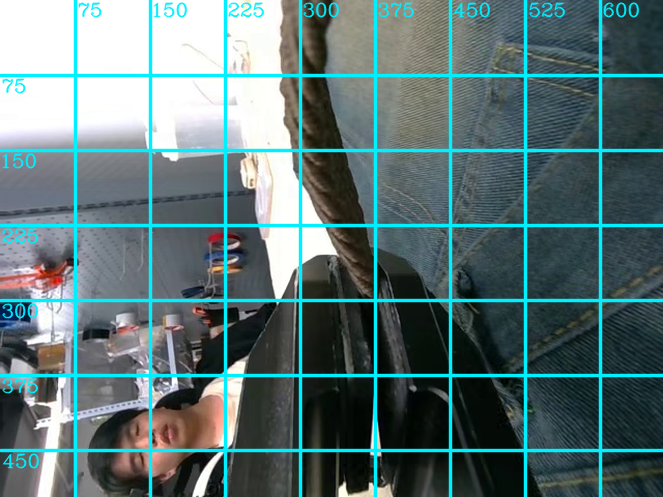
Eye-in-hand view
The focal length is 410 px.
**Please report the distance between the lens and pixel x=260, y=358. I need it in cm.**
6.3

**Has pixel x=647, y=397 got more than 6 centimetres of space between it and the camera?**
yes

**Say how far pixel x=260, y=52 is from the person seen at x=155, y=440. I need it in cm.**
85.2

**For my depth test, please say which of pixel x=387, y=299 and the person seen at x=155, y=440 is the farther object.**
person seen at x=155, y=440

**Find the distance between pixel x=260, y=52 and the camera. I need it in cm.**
59.3

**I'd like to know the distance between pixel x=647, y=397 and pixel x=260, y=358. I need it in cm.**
8.1

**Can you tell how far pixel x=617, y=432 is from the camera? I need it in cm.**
8.8

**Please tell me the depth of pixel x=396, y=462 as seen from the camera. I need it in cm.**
6.3

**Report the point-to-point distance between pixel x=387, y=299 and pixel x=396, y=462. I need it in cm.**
2.6

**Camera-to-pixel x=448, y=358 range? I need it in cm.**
6.0

